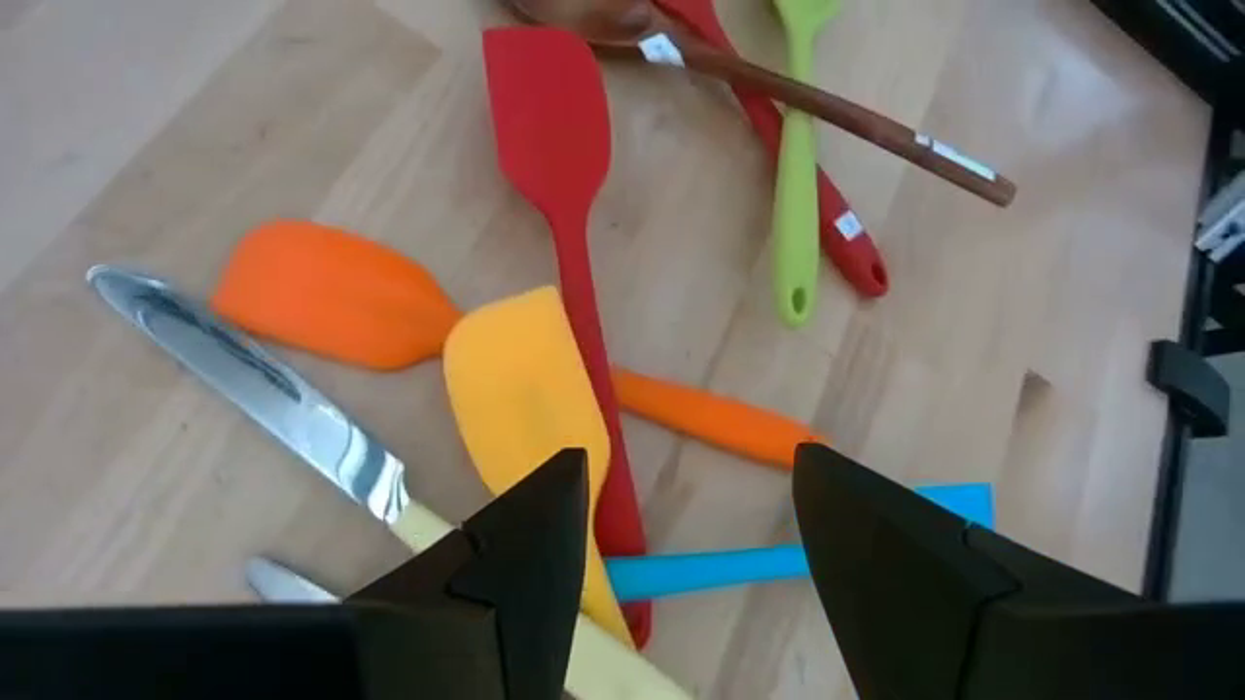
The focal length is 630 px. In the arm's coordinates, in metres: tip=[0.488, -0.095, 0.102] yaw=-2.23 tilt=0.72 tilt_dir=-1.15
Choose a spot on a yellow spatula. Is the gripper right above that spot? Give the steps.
Yellow spatula: at (520, 420)
Going straight down, the gripper lands at: (541, 495)
Offset right in the picture: about -0.015 m
Offset up in the picture: about 0.018 m
Picture right, in the arm's axes = (cos(yaw), sin(yaw)) = (cos(-2.23), sin(-2.23)) = (-0.612, -0.790)
Picture up, in the arm's axes = (-sin(yaw), cos(yaw)) = (0.790, -0.612)
Move = offset right * picture right + offset up * picture up = -0.015 * (-0.612, -0.790) + 0.018 * (0.790, -0.612) = (0.023, 0.001) m
New position = tip + move = (0.488, -0.095) + (0.023, 0.001) = (0.511, -0.094) m
Distance to move = sqrt(0.023^2 + 0.001^2) = 0.023 m
Lined up (within 0.02 m)? 0.023 >= 0.02, so no
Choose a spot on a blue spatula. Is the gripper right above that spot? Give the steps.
Blue spatula: at (781, 555)
Going straight down, the gripper lands at: (541, 495)
Offset right in the picture: about 0.072 m
Offset up in the picture: about -0.018 m
Picture right, in the arm's axes = (cos(yaw), sin(yaw)) = (cos(-2.23), sin(-2.23)) = (-0.612, -0.790)
Picture up, in the arm's axes = (-sin(yaw), cos(yaw)) = (0.790, -0.612)
Move = offset right * picture right + offset up * picture up = 0.072 * (-0.612, -0.790) + (-0.018) * (0.790, -0.612) = (-0.058, -0.046) m
New position = tip + move = (0.488, -0.095) + (-0.058, -0.046) = (0.430, -0.141) m
Distance to move = sqrt((-0.058)^2 + (-0.046)^2) = 0.074 m
Lined up (within 0.02 m)? 0.074 >= 0.02, so no
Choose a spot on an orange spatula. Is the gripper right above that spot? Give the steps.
Orange spatula: at (351, 310)
Going straight down, the gripper lands at: (541, 495)
Offset right in the picture: about -0.060 m
Offset up in the picture: about 0.052 m
Picture right, in the arm's axes = (cos(yaw), sin(yaw)) = (cos(-2.23), sin(-2.23)) = (-0.612, -0.790)
Picture up, in the arm's axes = (-sin(yaw), cos(yaw)) = (0.790, -0.612)
Move = offset right * picture right + offset up * picture up = -0.060 * (-0.612, -0.790) + 0.052 * (0.790, -0.612) = (0.078, 0.016) m
New position = tip + move = (0.488, -0.095) + (0.078, 0.016) = (0.566, -0.079) m
Distance to move = sqrt(0.078^2 + 0.016^2) = 0.080 m
Lined up (within 0.02 m)? 0.080 >= 0.02, so no
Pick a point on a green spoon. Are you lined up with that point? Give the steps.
Green spoon: at (796, 144)
Going straight down, the gripper lands at: (541, 495)
Offset right in the picture: about 0.086 m
Offset up in the picture: about 0.130 m
Picture right, in the arm's axes = (cos(yaw), sin(yaw)) = (cos(-2.23), sin(-2.23)) = (-0.612, -0.790)
Picture up, in the arm's axes = (-sin(yaw), cos(yaw)) = (0.790, -0.612)
Move = offset right * picture right + offset up * picture up = 0.086 * (-0.612, -0.790) + 0.130 * (0.790, -0.612) = (0.050, -0.148) m
New position = tip + move = (0.488, -0.095) + (0.050, -0.148) = (0.538, -0.243) m
Distance to move = sqrt(0.050^2 + (-0.148)^2) = 0.156 m
Lined up (within 0.02 m)? 0.156 >= 0.02, so no
